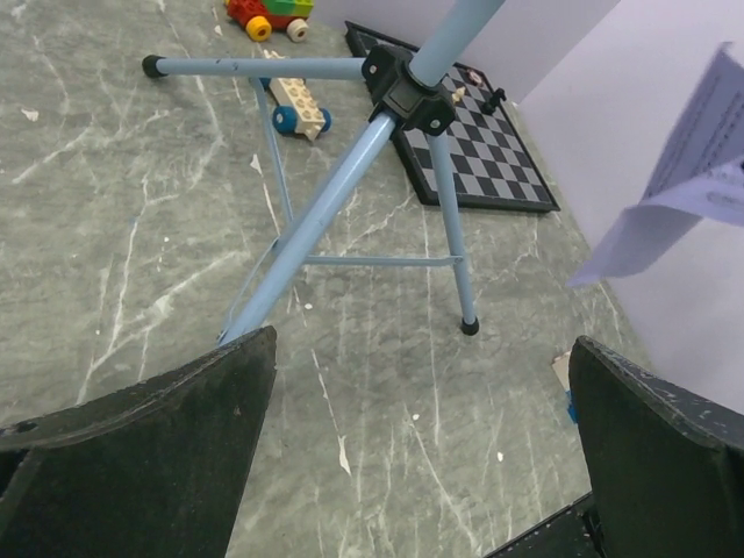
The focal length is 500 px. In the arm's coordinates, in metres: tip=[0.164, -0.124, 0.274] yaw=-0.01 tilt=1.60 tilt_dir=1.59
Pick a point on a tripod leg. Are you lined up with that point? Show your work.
Tripod leg: pixel (324, 209)
Where the gripper would land if lowered vertically: (164, 528)
Error right in the image ~ -0.011 m (measured parallel to the ground, though from here the point appears right of the landing spot)
Error up in the image ~ 0.125 m
Image right, in the arm's axes = (cos(yaw), sin(yaw)) = (cos(-0.01), sin(-0.01)) = (1.000, -0.010)
Image up, in the arm's axes = (-sin(yaw), cos(yaw)) = (0.010, 1.000)
Move = error right * image right + error up * image up = -0.011 * (1.000, -0.010) + 0.125 * (0.010, 1.000) = (-0.010, 0.125) m
Goal = tip + move = (0.164, -0.124) + (-0.010, 0.125) = (0.154, 0.001) m
Length of the move = sqrt((-0.010)**2 + 0.125**2) = 0.125 m
Lined up (within 0.02 m)? 0.125 >= 0.02, so no
